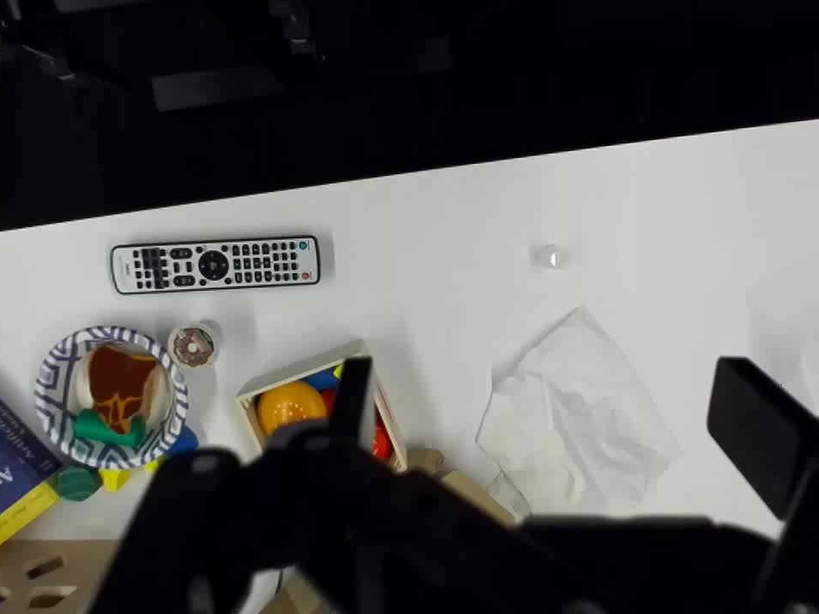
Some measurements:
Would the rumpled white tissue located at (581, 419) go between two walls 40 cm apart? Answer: yes
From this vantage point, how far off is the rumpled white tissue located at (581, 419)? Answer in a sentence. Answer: The rumpled white tissue located at (581, 419) is at a depth of 70.8 cm.
